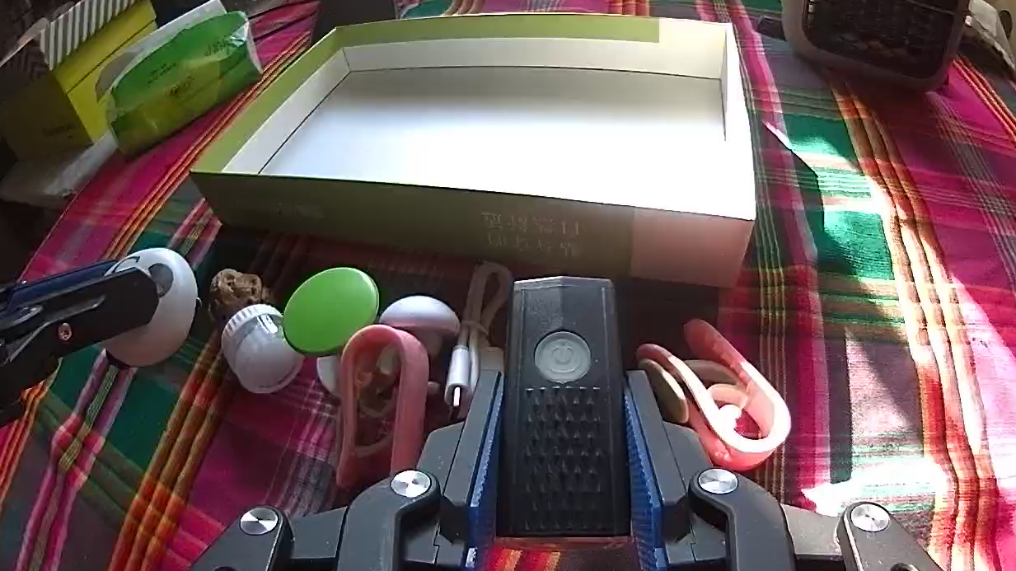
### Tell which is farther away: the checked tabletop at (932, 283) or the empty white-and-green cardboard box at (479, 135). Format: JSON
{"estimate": "empty white-and-green cardboard box"}

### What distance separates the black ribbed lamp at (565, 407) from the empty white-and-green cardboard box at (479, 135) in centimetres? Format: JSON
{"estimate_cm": 16.7}

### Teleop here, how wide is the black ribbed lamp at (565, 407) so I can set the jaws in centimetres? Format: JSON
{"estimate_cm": 2.6}

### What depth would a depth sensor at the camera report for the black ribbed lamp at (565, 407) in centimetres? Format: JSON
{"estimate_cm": 10.4}

